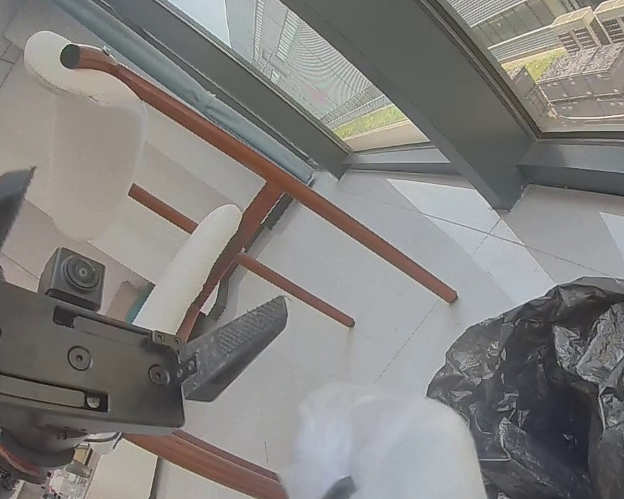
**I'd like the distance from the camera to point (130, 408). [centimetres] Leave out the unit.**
14.6

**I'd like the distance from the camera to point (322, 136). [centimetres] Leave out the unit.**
200.4

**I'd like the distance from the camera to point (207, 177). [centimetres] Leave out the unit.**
286.3

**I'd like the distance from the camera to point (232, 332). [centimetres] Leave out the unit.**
16.4

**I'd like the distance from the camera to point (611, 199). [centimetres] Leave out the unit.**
43.7

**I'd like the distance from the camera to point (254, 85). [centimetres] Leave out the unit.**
190.9

